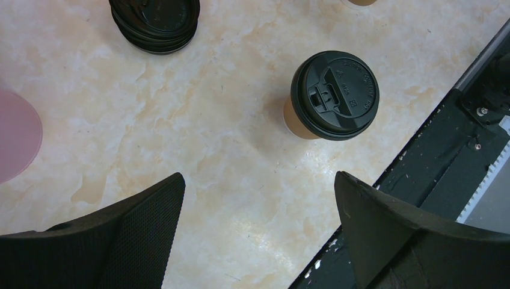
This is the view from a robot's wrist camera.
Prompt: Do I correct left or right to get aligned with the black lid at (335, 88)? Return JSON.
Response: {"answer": "right"}

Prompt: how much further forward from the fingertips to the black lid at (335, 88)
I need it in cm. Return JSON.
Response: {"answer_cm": 11.4}

